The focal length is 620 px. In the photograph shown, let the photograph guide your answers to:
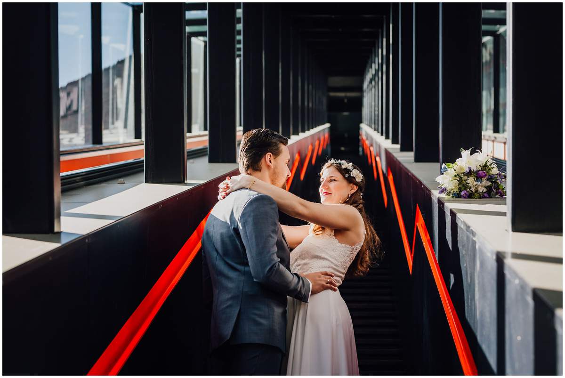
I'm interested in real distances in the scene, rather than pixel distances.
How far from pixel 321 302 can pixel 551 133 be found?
4.12 feet

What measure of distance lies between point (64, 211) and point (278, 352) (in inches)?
53.7

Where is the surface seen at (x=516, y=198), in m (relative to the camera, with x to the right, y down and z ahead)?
(1.00, 0.04, 2.65)

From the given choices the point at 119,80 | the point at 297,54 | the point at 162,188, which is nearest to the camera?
the point at 162,188

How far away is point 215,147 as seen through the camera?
7.83m

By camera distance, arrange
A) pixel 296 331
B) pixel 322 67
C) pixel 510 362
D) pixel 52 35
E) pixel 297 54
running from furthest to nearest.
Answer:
pixel 322 67, pixel 297 54, pixel 296 331, pixel 52 35, pixel 510 362

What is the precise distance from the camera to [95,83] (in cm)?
1220

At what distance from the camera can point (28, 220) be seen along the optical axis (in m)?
2.44

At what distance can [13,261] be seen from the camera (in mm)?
1876

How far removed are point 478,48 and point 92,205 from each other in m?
4.00

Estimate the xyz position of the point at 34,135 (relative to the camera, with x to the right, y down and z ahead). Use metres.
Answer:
(-0.97, -0.21, 2.42)

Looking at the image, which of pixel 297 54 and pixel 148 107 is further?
pixel 297 54

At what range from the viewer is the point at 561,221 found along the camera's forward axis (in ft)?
8.59

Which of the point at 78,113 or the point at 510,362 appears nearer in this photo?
the point at 510,362

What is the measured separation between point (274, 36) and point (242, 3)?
2.71 meters

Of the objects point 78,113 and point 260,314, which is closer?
point 260,314

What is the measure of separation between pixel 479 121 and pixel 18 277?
4.87 meters

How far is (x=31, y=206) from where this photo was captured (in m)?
2.44

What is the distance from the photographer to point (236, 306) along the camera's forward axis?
100 inches

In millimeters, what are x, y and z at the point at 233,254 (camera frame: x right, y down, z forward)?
(-202, 269, 2545)

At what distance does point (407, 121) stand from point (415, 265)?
19.1 feet

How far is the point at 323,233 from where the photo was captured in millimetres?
3246

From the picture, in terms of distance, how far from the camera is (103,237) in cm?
250
